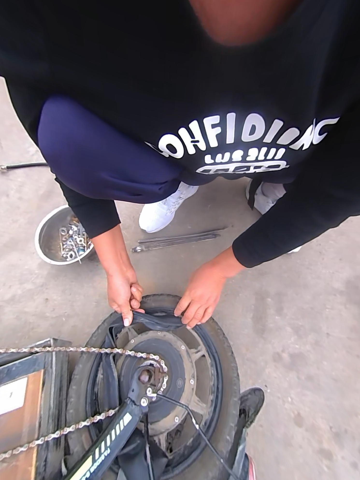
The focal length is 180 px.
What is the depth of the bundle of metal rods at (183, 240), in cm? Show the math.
Endpoints: (133, 247), (220, 232)
Real size ≈ 29.3 cm
Size in pixels = sqrt((220 - 133)^2 + (247 - 232)^2) = 88 px
Distance = focal length * real size / size in pixels = 180 * 29.3 / 88 = 59.9 cm
